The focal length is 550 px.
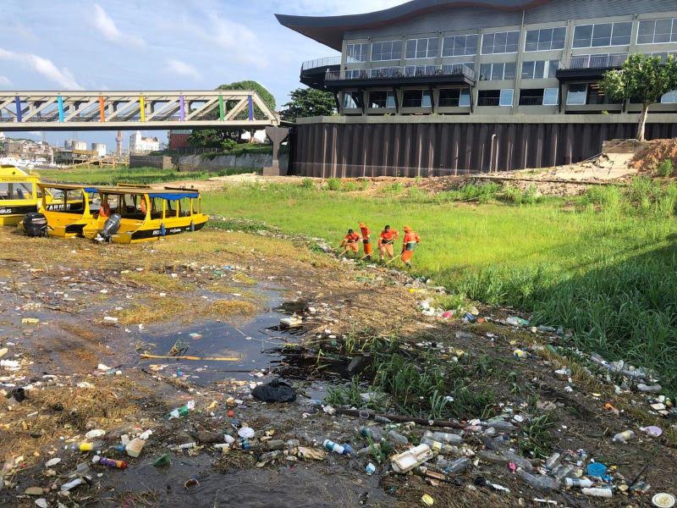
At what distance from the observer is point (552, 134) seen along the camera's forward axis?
110 feet

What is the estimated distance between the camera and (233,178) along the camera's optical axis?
132 ft

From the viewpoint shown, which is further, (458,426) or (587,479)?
(458,426)

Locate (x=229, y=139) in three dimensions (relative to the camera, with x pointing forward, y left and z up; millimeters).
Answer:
(57875, 11472, 12097)

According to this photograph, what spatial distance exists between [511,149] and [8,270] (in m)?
29.8

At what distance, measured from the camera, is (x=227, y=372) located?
7145mm

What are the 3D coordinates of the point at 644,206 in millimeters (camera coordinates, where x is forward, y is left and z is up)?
(19094, -10648, 1664)

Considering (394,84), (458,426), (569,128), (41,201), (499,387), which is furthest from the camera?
(394,84)

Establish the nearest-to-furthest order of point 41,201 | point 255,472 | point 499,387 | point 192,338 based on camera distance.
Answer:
point 255,472 → point 499,387 → point 192,338 → point 41,201

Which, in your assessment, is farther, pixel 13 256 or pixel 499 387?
pixel 13 256

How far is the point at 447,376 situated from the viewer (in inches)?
288

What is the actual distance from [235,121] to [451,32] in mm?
19634

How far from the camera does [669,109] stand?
37750 mm

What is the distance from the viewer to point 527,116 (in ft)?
112

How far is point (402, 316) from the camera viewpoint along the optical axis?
10148mm

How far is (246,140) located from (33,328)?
187 feet

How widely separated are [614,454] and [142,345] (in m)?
6.11

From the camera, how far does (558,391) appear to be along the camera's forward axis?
7168 mm

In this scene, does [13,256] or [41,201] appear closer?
[13,256]

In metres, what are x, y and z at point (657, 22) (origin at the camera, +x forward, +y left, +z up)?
(38.78, -22.52, 16.36)

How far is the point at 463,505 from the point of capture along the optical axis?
4.40 metres

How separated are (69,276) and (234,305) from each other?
13.8ft

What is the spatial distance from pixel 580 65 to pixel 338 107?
20.4 meters
